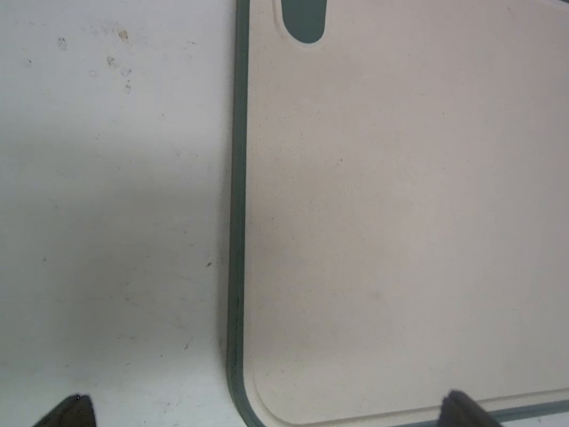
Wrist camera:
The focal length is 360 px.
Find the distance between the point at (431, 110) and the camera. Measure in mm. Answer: About 229mm.
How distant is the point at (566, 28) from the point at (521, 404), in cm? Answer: roughly 26.6cm
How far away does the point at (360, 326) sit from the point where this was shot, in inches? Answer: Looks like 7.6in.
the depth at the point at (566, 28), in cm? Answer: Looks like 29.1cm.
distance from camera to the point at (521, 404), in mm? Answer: Its depth is about 226mm.
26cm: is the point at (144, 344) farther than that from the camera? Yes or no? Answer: No.
